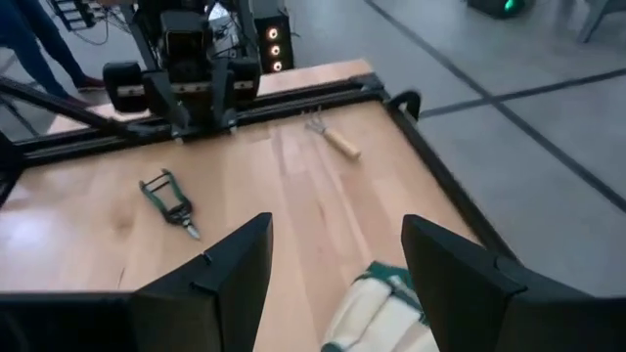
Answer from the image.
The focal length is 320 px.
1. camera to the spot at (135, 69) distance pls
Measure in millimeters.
380mm
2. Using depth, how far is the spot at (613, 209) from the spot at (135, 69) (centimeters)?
196.5cm
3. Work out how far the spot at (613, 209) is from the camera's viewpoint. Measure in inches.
57.5in
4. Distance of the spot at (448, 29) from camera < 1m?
no
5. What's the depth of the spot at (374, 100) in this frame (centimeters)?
67.9cm
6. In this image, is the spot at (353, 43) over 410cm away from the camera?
no
